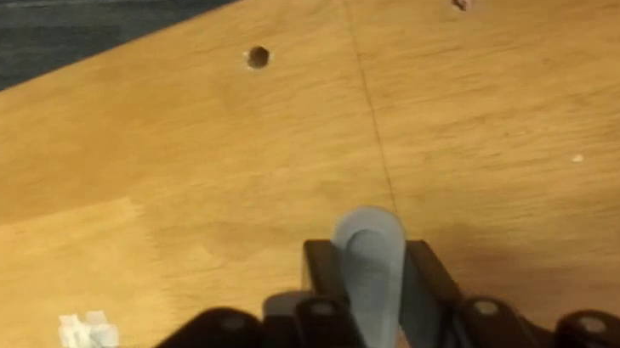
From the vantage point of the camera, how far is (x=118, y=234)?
0.30 meters

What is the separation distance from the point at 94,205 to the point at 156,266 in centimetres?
4.3

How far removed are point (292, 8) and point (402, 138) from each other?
0.212 ft

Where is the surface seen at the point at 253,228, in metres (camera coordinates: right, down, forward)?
(-0.025, 0.024, 0.270)

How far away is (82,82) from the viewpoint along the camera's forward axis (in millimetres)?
281

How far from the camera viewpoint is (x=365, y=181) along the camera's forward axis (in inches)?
9.73

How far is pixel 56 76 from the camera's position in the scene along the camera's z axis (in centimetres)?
28.5

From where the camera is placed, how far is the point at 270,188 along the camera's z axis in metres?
0.26

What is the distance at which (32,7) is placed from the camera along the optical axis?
1.14 metres

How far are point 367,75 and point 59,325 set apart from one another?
0.21 m

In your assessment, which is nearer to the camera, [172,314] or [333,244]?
[333,244]

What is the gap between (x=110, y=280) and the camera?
0.30 m

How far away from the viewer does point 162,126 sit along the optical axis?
27.2cm

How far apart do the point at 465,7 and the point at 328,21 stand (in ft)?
0.16

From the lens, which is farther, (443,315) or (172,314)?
(172,314)

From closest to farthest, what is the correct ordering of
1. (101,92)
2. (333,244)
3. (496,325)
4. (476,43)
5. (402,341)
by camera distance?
(496,325)
(333,244)
(476,43)
(402,341)
(101,92)

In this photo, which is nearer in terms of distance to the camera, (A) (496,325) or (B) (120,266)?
(A) (496,325)

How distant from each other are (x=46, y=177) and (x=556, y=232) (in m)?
0.23

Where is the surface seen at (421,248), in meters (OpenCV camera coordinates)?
(0.028, 0.019, 0.162)

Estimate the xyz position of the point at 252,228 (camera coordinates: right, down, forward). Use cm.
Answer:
(-2.5, 2.4, 26.9)

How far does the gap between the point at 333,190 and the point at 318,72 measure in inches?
1.85

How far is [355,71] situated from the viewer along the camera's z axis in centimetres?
23.9

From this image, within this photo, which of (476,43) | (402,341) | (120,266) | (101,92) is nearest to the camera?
(476,43)
